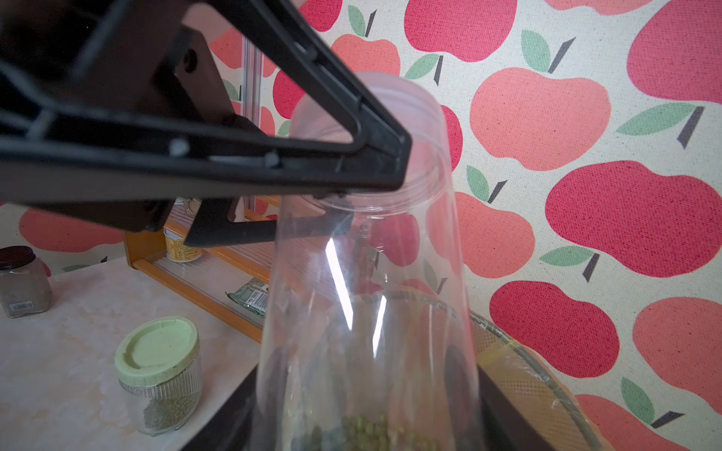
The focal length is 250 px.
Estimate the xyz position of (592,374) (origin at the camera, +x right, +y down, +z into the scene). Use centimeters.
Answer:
(39.0, 24.9, 42.9)

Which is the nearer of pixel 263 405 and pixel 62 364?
pixel 263 405

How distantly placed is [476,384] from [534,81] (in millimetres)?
468

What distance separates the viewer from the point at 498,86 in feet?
1.38

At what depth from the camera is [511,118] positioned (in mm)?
420

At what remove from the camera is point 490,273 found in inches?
19.13

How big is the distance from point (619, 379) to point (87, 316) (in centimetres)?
91.1

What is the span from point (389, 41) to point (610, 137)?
1.317 ft

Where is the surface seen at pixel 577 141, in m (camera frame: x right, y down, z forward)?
(0.326, -0.108, 0.384)

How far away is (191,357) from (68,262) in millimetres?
500

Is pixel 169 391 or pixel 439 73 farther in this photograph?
pixel 439 73

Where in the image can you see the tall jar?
[363,312]

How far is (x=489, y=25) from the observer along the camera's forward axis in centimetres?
41.2

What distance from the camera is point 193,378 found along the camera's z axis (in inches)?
12.86

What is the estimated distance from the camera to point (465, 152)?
0.47 m

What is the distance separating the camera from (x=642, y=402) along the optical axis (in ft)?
1.31

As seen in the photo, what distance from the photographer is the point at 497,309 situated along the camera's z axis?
492mm
